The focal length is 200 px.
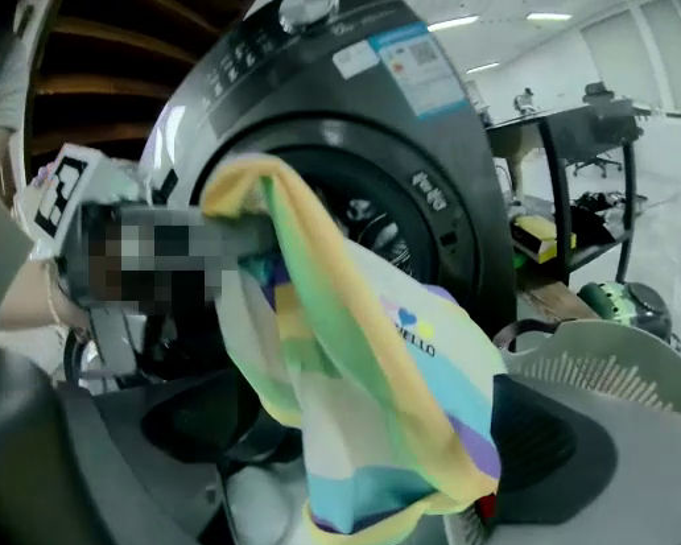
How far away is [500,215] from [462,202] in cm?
5.5

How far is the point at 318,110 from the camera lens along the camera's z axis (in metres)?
0.17

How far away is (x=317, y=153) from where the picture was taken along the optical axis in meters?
0.20

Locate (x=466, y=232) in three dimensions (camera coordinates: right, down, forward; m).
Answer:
(0.148, -0.048, 0.207)

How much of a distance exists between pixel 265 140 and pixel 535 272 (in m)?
0.88

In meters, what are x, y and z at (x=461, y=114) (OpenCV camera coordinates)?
(0.115, -0.159, 0.147)

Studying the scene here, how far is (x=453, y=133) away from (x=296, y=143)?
0.545 feet

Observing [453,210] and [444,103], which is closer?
[444,103]

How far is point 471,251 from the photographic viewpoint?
0.708 ft

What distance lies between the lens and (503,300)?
9.40 inches

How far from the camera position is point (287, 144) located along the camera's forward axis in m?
0.21

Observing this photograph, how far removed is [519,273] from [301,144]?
823mm

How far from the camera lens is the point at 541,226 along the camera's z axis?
0.52 meters

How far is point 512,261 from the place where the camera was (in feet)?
0.69

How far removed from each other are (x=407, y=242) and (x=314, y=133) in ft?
0.54

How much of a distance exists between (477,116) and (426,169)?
79 mm

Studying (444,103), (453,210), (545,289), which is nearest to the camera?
(444,103)

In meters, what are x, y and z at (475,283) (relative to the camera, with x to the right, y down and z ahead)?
(0.182, 0.013, 0.234)

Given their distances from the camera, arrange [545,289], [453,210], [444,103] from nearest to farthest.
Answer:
1. [444,103]
2. [453,210]
3. [545,289]

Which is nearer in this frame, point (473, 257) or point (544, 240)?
point (473, 257)

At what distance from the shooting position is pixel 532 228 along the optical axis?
534mm

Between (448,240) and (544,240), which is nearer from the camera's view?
(448,240)

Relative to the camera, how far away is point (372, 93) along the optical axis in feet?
0.50
